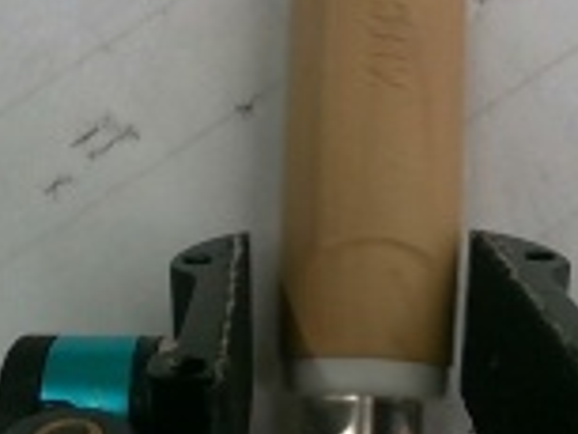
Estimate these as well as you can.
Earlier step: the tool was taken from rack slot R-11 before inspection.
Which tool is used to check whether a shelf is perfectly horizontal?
A spirit level
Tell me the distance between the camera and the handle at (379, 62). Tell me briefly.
Approximately 0.095 m.
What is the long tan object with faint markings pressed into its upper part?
A wooden handle
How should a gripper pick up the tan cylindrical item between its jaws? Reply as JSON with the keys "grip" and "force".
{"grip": "close both jaws evenly on opposite sides", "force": "firm enough to prevent slipping, without denting the surface"}
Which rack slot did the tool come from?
R-11
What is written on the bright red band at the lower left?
The band at the lower left is teal, not red, and no writing can be seen on it.
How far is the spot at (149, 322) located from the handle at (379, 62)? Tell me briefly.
Best guess: 0.047 m.
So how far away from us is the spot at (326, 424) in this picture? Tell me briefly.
Somewhere near 0.091 m.
